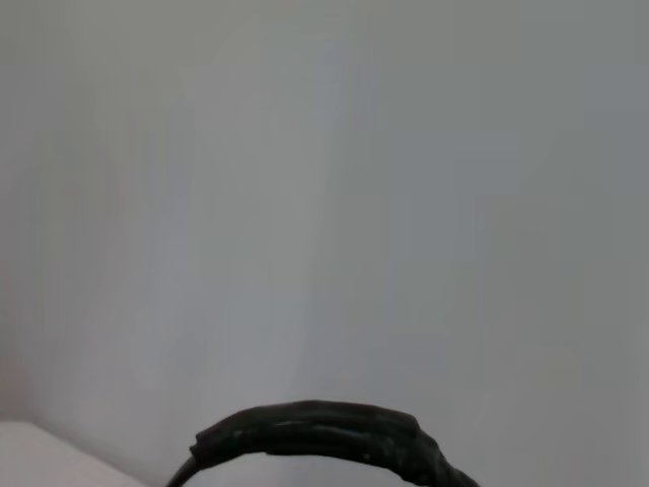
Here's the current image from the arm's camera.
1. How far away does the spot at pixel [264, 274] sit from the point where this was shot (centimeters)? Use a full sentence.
The spot at pixel [264, 274] lies at roughly 56.3 centimeters from the camera.
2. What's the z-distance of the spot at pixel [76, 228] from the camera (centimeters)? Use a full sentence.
By my estimate, the spot at pixel [76, 228] is 73.8 centimeters from the camera.
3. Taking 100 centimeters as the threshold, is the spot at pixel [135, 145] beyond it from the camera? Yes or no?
no
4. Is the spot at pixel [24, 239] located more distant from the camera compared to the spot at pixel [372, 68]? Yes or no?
yes
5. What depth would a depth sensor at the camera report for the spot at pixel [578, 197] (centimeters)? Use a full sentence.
Relative to the camera, the spot at pixel [578, 197] sits at a depth of 39.9 centimeters.
